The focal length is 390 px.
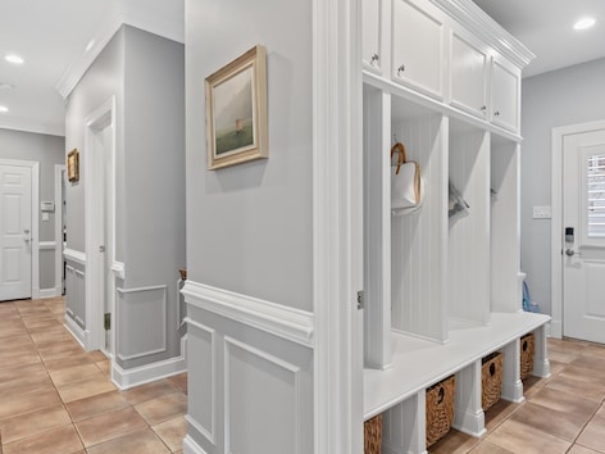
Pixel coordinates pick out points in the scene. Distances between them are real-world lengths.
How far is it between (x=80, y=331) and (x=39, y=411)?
142cm

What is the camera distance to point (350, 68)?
49.2 inches

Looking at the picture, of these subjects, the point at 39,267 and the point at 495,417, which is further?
the point at 39,267

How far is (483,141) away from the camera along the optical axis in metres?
2.62

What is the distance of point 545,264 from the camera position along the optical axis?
13.4 feet

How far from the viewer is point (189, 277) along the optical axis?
1950mm

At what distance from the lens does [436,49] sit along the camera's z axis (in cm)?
219

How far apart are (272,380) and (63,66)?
392 cm

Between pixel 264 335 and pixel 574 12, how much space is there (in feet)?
10.8

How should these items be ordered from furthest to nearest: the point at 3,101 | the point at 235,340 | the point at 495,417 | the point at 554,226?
the point at 3,101 > the point at 554,226 > the point at 495,417 > the point at 235,340

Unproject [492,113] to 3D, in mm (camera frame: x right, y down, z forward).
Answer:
(1288, -768, 2680)

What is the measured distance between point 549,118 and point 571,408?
284 cm

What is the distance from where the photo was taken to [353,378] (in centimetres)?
129

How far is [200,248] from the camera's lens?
187 cm

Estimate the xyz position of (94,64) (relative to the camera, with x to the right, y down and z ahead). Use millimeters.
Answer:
(-1824, -1419, 3414)

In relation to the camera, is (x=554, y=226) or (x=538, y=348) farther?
(x=554, y=226)

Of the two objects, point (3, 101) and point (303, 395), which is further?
point (3, 101)

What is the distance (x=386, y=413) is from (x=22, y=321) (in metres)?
4.60

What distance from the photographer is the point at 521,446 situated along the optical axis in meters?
2.10

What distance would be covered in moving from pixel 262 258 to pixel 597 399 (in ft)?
8.60

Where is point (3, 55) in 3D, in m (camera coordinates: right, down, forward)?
(-2.81, -1.61, 3.65)

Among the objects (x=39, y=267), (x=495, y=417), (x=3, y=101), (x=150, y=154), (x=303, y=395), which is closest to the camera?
(x=303, y=395)

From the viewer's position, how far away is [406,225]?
242 cm
